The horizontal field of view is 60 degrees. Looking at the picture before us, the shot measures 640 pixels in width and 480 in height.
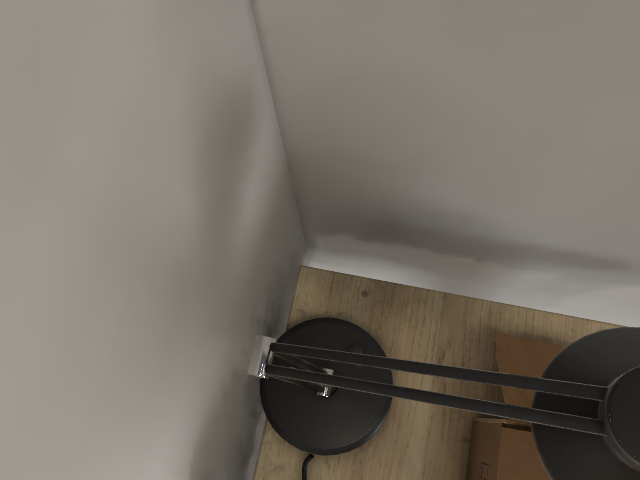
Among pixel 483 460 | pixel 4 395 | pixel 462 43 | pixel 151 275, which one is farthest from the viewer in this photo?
pixel 483 460

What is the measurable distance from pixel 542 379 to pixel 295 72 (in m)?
0.329

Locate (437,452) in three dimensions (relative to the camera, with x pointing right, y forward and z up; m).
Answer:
(0.145, 0.677, -0.262)

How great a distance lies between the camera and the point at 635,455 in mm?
266

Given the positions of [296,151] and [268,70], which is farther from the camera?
[296,151]

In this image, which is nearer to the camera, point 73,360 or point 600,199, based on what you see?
point 73,360

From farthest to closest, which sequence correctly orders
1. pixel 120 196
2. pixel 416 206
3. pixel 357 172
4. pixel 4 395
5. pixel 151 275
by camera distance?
pixel 416 206 → pixel 357 172 → pixel 151 275 → pixel 120 196 → pixel 4 395

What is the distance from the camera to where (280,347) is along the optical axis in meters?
0.438

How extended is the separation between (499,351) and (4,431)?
0.557 meters

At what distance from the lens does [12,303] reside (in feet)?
0.659

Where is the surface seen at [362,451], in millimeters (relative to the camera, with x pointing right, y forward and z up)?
(53, 681, -262)

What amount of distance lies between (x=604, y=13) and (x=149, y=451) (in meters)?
0.423

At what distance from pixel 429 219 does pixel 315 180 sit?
17.5 centimetres

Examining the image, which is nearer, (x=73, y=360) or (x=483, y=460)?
(x=73, y=360)

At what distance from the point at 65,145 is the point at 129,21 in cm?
7.0

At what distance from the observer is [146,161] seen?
29.0 centimetres

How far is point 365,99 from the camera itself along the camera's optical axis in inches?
20.29

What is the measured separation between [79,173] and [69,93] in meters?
0.034

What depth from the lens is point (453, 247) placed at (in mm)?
869

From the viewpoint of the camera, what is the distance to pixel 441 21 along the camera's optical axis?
1.304ft

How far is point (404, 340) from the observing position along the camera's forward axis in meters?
0.720

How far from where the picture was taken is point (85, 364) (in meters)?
0.264

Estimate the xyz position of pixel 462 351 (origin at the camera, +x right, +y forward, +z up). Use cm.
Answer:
(18.5, 71.2, -14.5)
